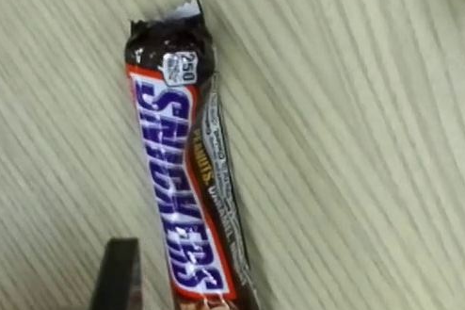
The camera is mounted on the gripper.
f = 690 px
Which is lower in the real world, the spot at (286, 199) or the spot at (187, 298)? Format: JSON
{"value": "spot at (286, 199)"}
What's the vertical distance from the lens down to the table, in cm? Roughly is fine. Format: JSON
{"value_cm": 25}
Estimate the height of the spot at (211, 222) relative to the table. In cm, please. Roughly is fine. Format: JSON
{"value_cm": 2}
